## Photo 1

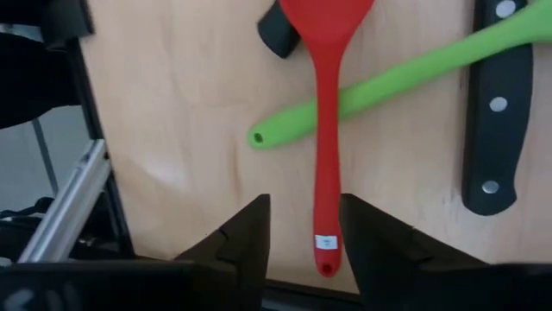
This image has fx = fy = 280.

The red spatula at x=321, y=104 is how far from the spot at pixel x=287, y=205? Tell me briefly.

Estimated: 75 millimetres.

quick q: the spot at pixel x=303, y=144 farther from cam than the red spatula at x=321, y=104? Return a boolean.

true

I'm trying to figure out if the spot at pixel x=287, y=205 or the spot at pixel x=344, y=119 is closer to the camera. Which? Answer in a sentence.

The spot at pixel x=344, y=119 is nearer.

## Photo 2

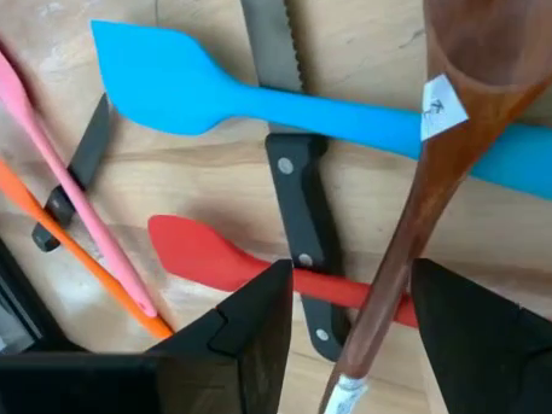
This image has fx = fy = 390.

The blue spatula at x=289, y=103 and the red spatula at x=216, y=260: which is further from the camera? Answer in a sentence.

That's the red spatula.

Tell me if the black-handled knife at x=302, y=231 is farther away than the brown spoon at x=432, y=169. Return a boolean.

true

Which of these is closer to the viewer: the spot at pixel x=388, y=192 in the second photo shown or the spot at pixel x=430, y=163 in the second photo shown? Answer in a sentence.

It looks like the spot at pixel x=430, y=163 in the second photo shown is nearer.

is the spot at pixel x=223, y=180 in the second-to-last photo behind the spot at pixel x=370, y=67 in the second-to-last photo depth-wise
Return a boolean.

true

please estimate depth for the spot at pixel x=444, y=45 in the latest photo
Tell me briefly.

Looks like 79 millimetres.

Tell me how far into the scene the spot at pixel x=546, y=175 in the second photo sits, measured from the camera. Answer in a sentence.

I'd say 87 millimetres.

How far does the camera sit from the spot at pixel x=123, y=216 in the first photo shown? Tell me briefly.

Depth: 246 millimetres.

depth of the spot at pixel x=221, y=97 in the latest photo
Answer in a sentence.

Its depth is about 134 millimetres.

